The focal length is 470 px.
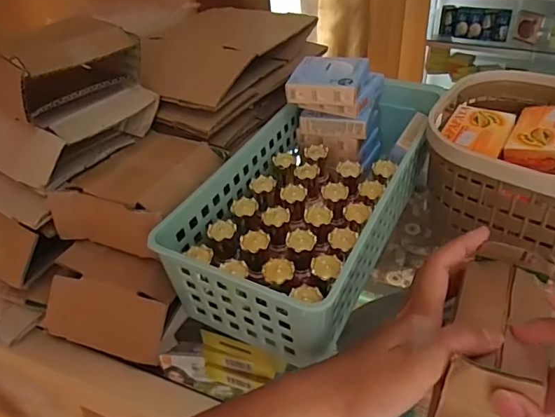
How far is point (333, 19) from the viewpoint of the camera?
102.3 cm

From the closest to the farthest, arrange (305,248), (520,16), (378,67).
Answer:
(305,248)
(378,67)
(520,16)

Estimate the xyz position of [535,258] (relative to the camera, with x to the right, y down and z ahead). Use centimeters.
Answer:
(16.1, 3.1, 30.0)

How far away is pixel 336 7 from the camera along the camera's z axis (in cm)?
99.8

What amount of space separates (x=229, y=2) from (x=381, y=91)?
0.326 m

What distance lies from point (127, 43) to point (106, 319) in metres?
0.225

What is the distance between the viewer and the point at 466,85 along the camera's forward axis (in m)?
0.431

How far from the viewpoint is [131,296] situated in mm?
344

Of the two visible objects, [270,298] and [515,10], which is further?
[515,10]

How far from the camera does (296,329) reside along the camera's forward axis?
0.304m

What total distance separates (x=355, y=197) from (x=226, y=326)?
142 mm

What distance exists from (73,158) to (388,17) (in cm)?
103.9

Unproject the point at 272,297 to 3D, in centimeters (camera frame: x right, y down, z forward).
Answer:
(-0.3, 5.4, 29.6)

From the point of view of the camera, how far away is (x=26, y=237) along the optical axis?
14.52 inches

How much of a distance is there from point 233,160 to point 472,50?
1574 millimetres

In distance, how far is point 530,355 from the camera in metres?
0.273

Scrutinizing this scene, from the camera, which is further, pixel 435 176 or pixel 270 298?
pixel 435 176

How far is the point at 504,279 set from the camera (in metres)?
0.302

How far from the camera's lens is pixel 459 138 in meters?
0.402

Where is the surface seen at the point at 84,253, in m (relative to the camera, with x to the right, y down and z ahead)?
(-0.153, 0.035, 0.378)

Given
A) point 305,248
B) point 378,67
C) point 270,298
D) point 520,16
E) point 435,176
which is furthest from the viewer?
point 520,16

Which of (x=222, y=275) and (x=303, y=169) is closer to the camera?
(x=222, y=275)

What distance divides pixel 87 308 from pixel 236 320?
114 mm
